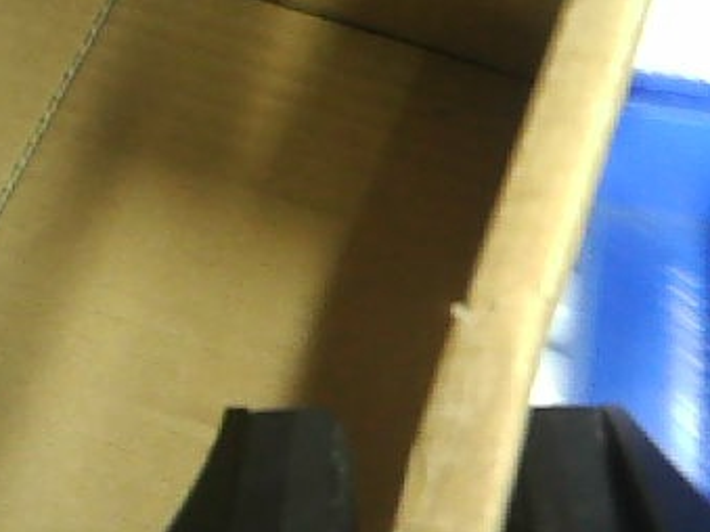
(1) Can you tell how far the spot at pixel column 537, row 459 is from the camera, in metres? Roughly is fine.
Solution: Looks like 0.10 m.
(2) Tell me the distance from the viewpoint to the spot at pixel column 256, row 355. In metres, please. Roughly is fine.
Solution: Roughly 0.28 m from the viewpoint.
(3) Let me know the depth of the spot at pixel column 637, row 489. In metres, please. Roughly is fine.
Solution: The spot at pixel column 637, row 489 sits about 0.09 m away.
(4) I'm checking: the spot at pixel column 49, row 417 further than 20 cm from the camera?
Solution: yes
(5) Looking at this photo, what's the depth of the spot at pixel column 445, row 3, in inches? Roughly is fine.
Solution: I'd say 12 in.
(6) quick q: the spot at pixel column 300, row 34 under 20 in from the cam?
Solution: yes
